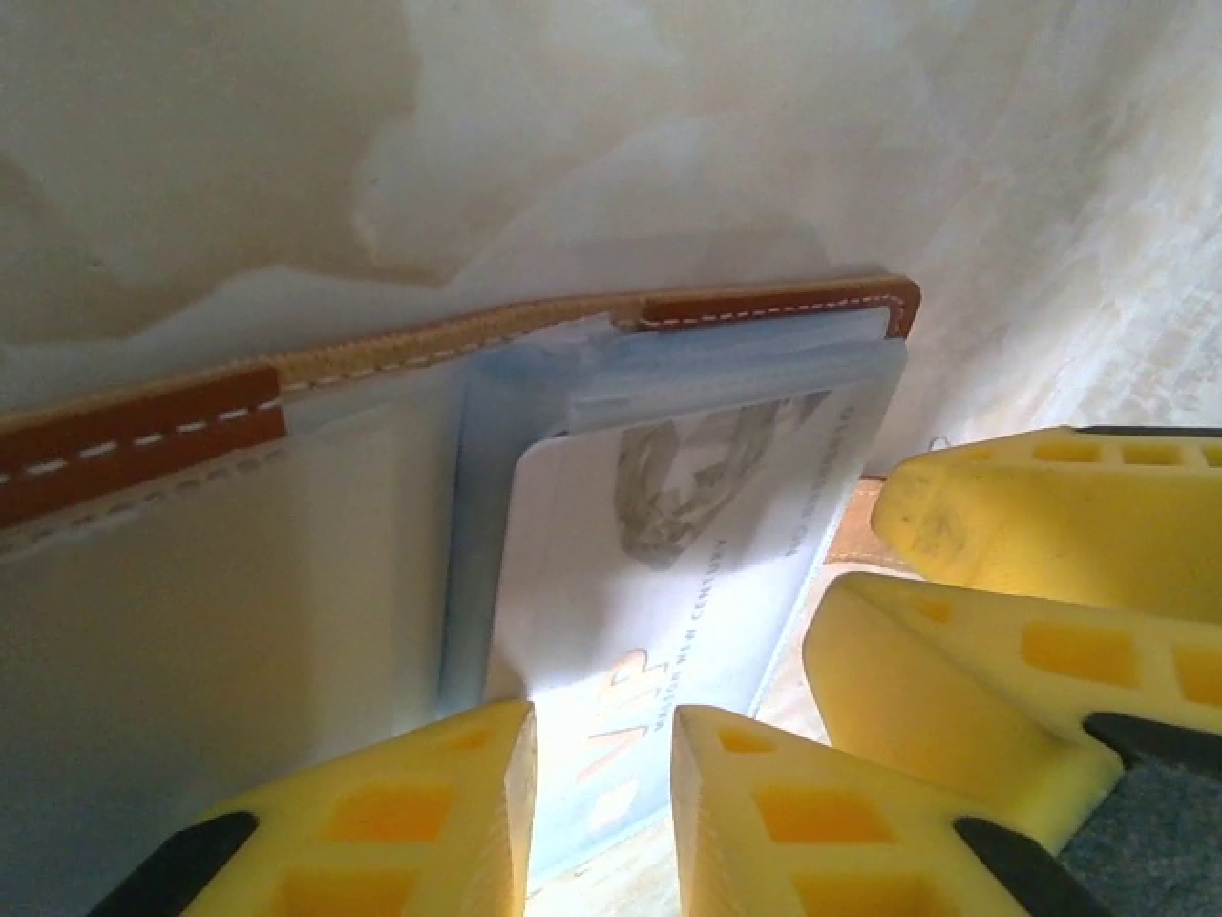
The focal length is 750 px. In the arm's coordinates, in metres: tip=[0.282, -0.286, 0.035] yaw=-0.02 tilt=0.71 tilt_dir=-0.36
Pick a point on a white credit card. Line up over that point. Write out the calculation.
White credit card: at (648, 553)
Where the gripper would land: (573, 704)
Offset right in the image ~ 0.012 m
Offset up in the image ~ 0.021 m
Image right, in the arm's axes = (cos(yaw), sin(yaw)) = (cos(-0.02), sin(-0.02)) = (1.000, -0.020)
Image up, in the arm's axes = (-sin(yaw), cos(yaw)) = (0.020, 1.000)
Move = offset right * image right + offset up * image up = 0.012 * (1.000, -0.020) + 0.021 * (0.020, 1.000) = (0.012, 0.021) m
Goal = tip + move = (0.282, -0.286) + (0.012, 0.021) = (0.294, -0.265) m
Distance to move = sqrt(0.012**2 + 0.021**2) = 0.024 m
Lined up already (within 0.02 m)? 0.024 >= 0.02, so no
